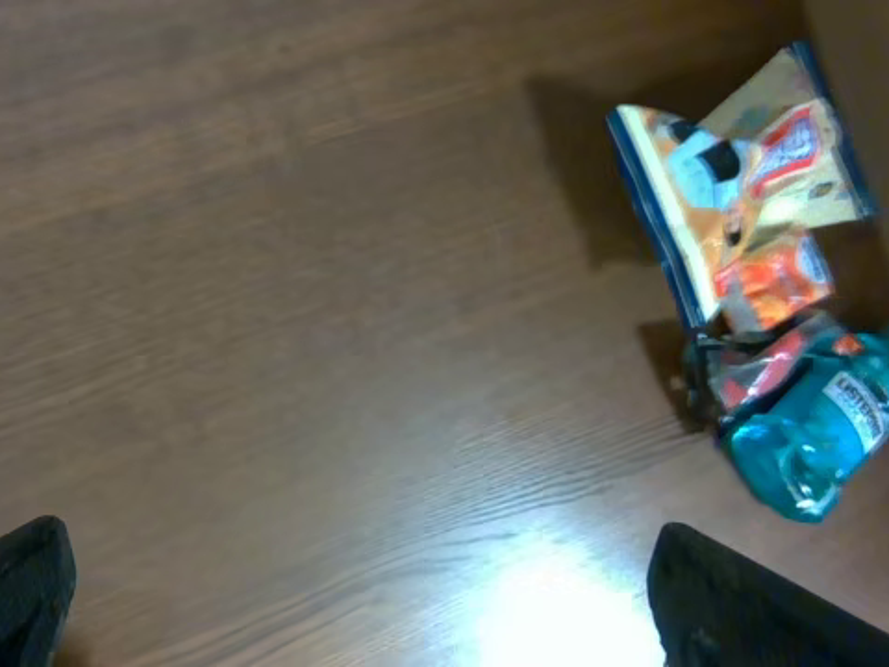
Prompt: How far must the end effector move forward until its tips are level with the bottle?
Response: Roughly 25.6 centimeters

Prompt: You're trying to reach the bottle. Move left or right?
Response: Right

